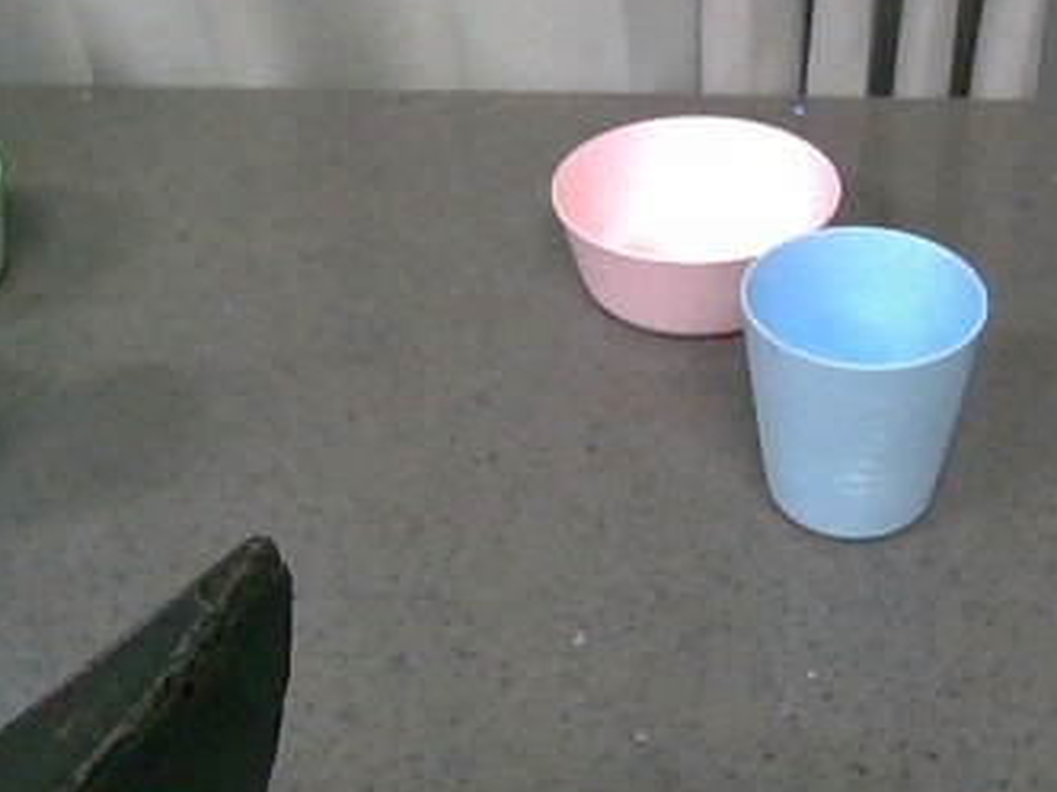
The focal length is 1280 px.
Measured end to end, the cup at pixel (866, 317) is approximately 10.3 cm.
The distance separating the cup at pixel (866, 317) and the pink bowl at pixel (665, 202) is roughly 16.6 cm.
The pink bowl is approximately 10.8 cm in width.
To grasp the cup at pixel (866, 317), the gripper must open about 6.5 cm.
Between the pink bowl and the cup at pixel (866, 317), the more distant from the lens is the pink bowl.
